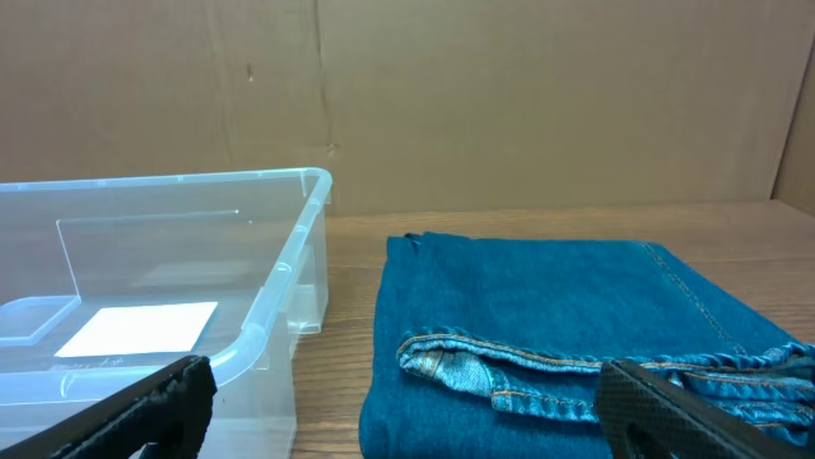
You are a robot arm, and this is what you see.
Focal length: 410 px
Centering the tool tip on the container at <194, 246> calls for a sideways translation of twenty-two centimetres left.
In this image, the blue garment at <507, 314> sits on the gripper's right.
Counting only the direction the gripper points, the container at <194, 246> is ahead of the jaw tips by thirty-one centimetres.
